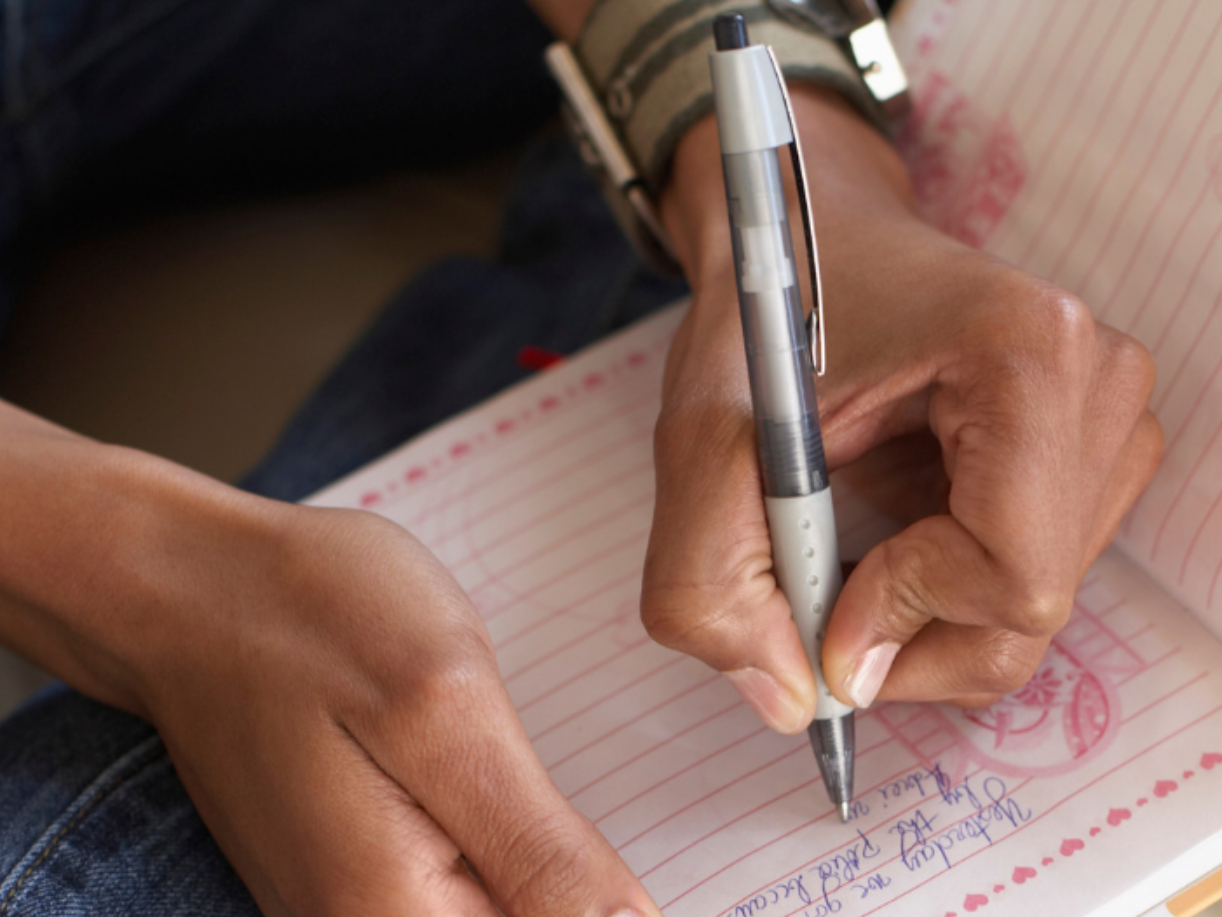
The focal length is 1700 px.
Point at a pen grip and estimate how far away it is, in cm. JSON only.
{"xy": [807, 577], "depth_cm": 29.4}
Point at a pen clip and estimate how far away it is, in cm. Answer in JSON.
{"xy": [806, 229], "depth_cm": 28.7}
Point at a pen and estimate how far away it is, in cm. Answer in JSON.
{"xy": [781, 363], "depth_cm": 27.9}
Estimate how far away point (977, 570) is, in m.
0.284
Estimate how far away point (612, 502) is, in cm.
35.9
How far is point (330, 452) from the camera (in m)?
0.416
